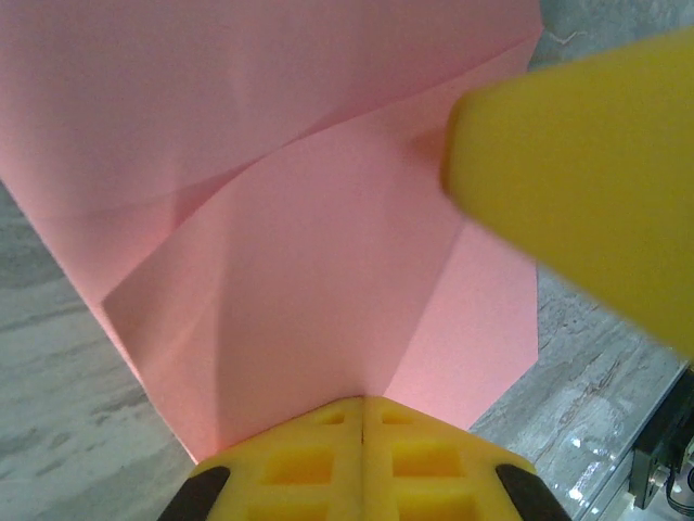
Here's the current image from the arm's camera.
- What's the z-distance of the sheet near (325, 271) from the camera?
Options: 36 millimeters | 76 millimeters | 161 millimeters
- 76 millimeters
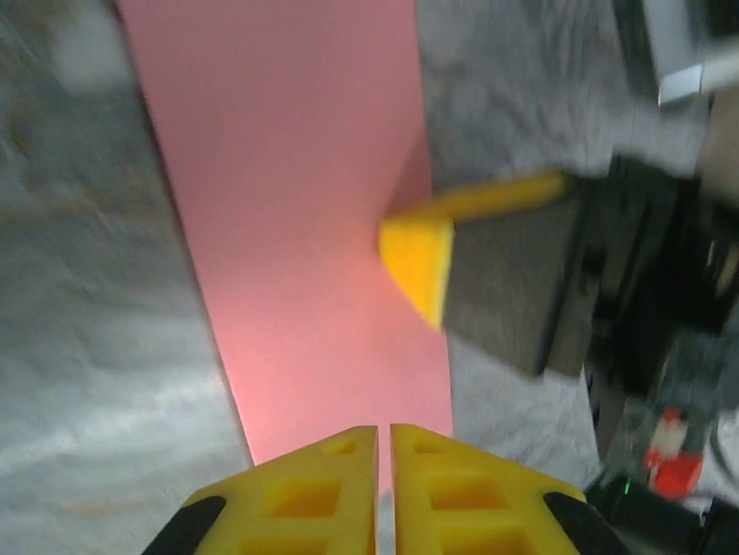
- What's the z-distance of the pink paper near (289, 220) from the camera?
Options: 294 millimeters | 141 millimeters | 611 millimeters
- 141 millimeters
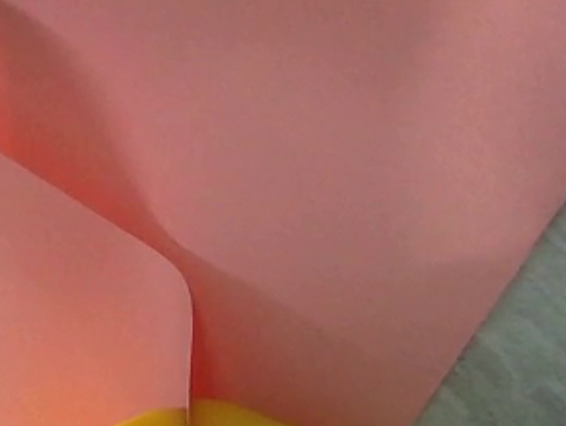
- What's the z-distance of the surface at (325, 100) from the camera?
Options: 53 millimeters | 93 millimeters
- 93 millimeters
